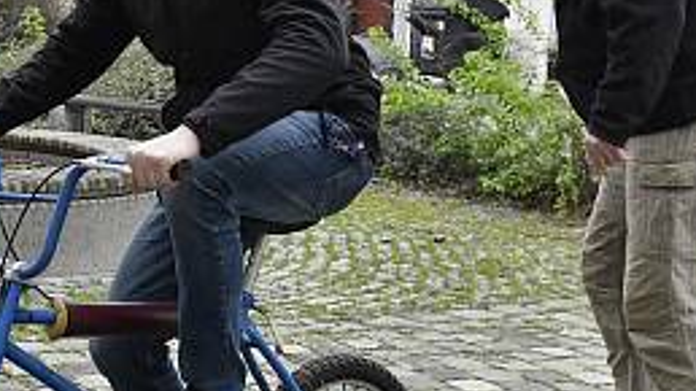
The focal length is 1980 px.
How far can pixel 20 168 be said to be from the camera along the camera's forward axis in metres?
9.69

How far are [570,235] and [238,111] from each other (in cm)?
772

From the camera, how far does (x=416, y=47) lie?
25.9 meters

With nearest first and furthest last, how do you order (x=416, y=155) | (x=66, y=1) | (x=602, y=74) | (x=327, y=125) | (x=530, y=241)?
1. (x=327, y=125)
2. (x=602, y=74)
3. (x=530, y=241)
4. (x=416, y=155)
5. (x=66, y=1)

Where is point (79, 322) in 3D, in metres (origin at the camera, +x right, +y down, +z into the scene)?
(-0.56, 0.27, 4.12)

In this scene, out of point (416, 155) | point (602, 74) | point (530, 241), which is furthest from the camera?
point (416, 155)

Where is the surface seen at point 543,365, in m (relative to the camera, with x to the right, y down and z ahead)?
(0.74, 0.65, 7.67)

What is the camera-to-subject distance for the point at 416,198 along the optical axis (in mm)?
13391

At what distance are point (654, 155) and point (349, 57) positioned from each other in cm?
120

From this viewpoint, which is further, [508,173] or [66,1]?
[66,1]

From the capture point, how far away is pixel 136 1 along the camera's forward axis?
4.39 metres

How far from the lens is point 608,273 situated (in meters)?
5.63

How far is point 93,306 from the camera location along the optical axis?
4166 millimetres

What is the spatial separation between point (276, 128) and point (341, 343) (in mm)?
3867

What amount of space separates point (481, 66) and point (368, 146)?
863cm

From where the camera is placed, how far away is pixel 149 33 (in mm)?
4386

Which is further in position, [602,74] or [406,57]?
[406,57]

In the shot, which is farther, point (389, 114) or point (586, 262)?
point (389, 114)

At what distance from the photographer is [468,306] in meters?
8.97

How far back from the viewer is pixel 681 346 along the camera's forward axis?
5.21m

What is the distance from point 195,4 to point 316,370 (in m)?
0.92

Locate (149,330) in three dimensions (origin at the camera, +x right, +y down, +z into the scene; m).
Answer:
(-0.43, 0.29, 4.26)

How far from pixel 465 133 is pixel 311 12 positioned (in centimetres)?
962
